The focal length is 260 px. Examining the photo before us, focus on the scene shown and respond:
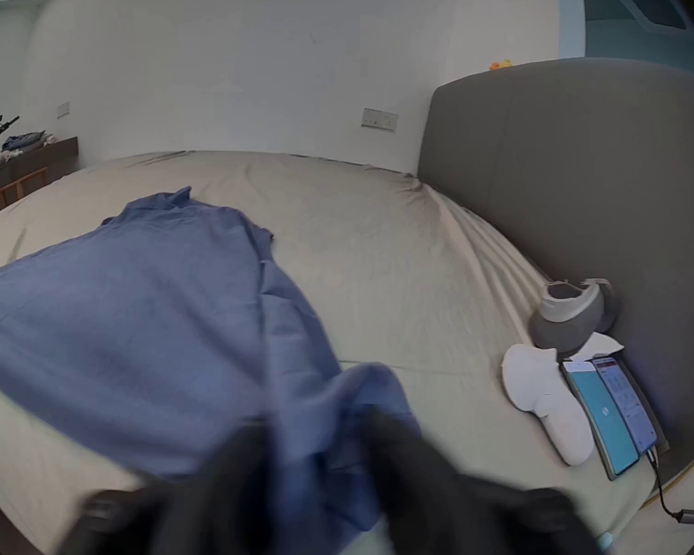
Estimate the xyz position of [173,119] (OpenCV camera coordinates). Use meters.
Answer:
(-0.926, -0.893, 1.055)

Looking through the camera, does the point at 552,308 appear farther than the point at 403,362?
Yes

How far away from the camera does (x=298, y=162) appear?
1.028 m

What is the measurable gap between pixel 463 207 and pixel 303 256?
0.659 m

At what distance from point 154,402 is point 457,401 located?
0.716 feet

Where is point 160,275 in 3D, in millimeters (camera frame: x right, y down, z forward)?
(-190, -5, 221)

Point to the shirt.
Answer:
(308,468)

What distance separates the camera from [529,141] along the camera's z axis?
1.516 ft

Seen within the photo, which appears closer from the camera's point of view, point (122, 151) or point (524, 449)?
point (524, 449)

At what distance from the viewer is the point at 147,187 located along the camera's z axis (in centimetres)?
55.3

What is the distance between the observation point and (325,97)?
1.098 m

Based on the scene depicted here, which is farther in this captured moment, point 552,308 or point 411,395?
point 552,308

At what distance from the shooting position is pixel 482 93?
635mm

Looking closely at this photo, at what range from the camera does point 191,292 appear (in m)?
0.211

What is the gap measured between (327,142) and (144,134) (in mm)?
1083

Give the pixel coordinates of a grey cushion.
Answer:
(572, 313)

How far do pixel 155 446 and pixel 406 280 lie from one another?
0.301 m

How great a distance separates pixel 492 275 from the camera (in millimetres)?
380

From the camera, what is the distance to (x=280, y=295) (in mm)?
225
